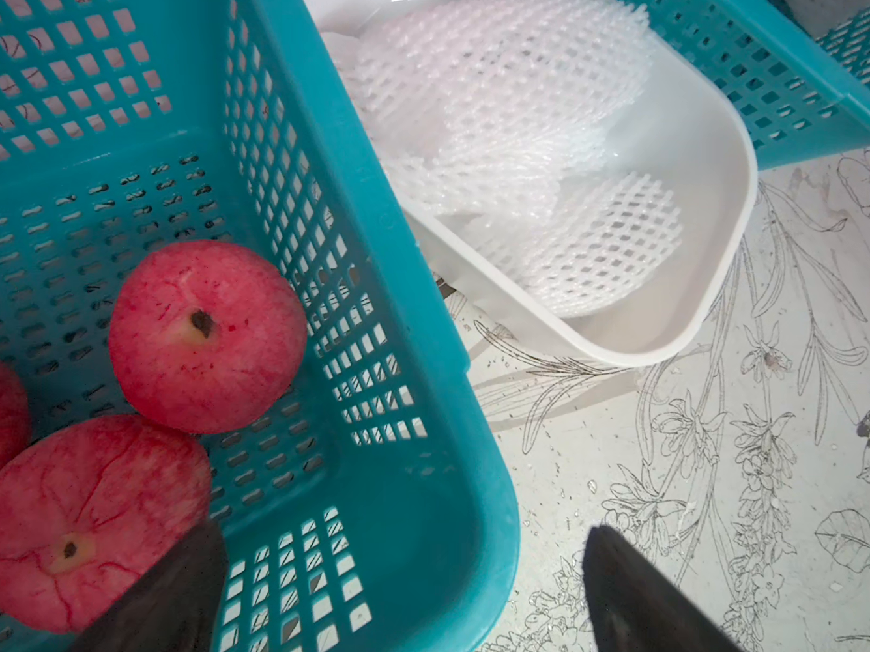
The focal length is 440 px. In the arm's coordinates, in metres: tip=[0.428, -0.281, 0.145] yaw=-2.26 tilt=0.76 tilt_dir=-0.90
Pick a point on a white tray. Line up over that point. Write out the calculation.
White tray: at (649, 339)
Spot straight below the gripper: (363, 493)
Gap right in the picture ≈ 0.127 m
Gap up in the picture ≈ 0.061 m
Picture right, in the arm's axes = (cos(yaw), sin(yaw)) = (cos(-2.26), sin(-2.26)) = (-0.636, -0.772)
Picture up, in the arm's axes = (-sin(yaw), cos(yaw)) = (0.772, -0.636)
Move = gap right × picture right + gap up × picture up = 0.127 × (-0.636, -0.772) + 0.061 × (0.772, -0.636) = (-0.034, -0.137) m
New position = tip + move = (0.428, -0.281) + (-0.034, -0.137) = (0.394, -0.418) m
Length of the move = √((-0.034)² + (-0.137)²) = 0.141 m
Lined up to begin with (within 0.02 m)? 0.141 ≥ 0.02, so no
